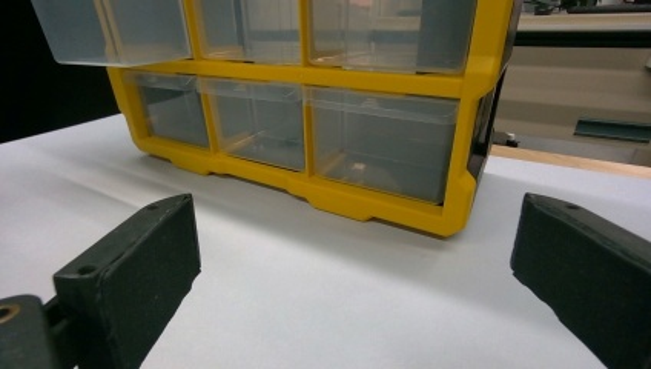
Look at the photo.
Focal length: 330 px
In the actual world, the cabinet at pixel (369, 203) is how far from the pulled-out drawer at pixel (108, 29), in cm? 25.8
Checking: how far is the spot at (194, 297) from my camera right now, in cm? 20.9
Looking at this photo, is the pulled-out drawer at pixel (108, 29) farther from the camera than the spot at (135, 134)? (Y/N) N
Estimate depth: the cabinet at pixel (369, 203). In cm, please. 26.7
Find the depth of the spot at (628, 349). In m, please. 0.066
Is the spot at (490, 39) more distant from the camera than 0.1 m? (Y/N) Y
